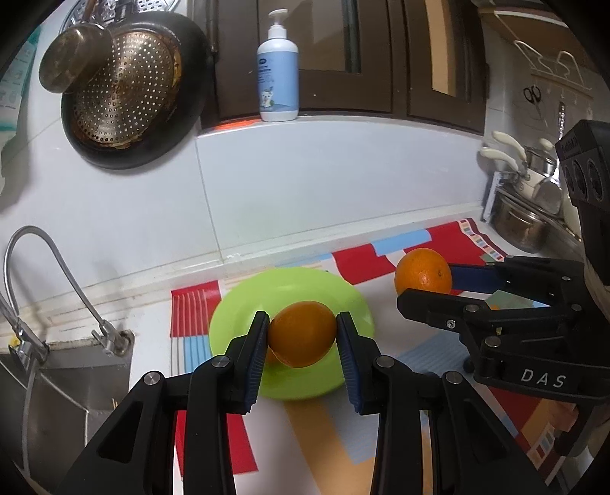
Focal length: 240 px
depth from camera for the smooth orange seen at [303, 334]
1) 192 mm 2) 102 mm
2

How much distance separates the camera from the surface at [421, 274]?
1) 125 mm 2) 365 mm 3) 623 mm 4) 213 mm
1

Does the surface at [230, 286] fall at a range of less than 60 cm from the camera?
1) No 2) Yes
2

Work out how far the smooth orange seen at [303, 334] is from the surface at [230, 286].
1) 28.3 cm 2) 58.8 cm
1

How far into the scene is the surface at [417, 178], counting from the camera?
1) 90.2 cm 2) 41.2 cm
2

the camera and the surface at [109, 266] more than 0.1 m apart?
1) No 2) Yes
2

